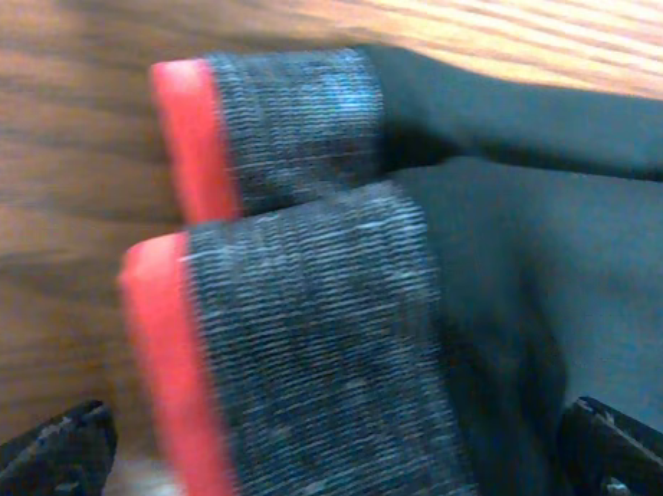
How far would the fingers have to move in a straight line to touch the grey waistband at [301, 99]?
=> About 2.8 inches.
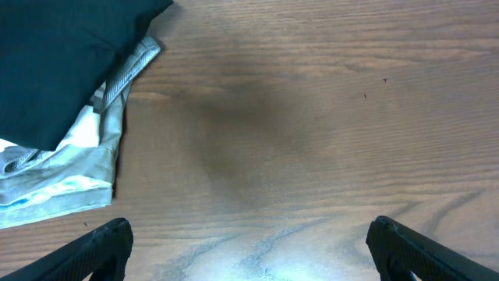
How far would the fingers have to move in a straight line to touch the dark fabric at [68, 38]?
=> About 10.4 inches.
